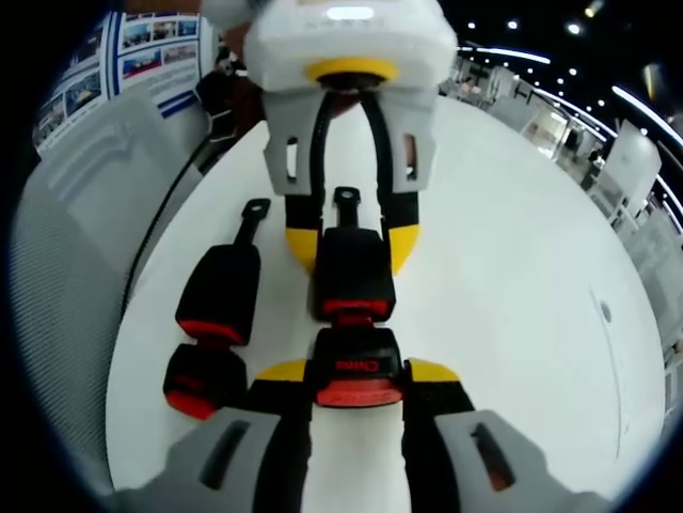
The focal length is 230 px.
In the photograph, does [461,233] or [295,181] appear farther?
[461,233]

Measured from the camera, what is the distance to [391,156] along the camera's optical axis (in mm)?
118

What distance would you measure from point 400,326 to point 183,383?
0.491 feet

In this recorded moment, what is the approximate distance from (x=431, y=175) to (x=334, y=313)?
26.5 centimetres

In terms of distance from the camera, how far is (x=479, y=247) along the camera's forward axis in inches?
8.58

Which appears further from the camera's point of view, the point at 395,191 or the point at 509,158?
the point at 509,158

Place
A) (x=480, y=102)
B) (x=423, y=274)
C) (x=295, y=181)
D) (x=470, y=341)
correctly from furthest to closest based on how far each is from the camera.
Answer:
(x=480, y=102), (x=423, y=274), (x=470, y=341), (x=295, y=181)

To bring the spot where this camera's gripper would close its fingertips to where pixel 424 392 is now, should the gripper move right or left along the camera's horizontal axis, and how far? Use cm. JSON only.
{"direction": "right", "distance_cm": 2.5}

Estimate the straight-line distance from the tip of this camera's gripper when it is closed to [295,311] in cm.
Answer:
5.9

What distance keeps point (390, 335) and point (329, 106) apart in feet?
0.443

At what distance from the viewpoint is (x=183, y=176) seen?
234mm

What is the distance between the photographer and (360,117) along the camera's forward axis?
0.477 meters

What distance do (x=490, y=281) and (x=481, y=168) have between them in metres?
0.298

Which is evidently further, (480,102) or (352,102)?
(480,102)

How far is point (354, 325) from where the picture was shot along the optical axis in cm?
13.2

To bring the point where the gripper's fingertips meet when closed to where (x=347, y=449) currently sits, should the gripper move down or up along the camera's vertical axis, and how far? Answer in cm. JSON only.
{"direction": "down", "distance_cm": 5.1}

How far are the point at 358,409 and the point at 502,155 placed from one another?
661 millimetres

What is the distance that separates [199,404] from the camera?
0.083 metres

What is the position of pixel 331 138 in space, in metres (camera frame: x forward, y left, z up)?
(0.363, 0.032, 0.220)

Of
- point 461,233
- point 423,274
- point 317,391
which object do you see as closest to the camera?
point 317,391

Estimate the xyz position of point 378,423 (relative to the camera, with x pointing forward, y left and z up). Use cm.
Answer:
(11.3, -1.8, -10.1)

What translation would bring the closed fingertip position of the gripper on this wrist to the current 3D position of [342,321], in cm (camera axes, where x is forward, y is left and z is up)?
(0.8, 0.8, 2.5)

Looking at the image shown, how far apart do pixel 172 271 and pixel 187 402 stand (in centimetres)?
13.2

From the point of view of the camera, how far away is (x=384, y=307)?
138 mm

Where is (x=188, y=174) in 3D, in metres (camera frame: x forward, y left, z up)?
(0.244, 0.229, 0.123)

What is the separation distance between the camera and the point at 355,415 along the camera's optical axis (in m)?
0.116

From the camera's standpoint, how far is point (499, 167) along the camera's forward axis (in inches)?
15.56
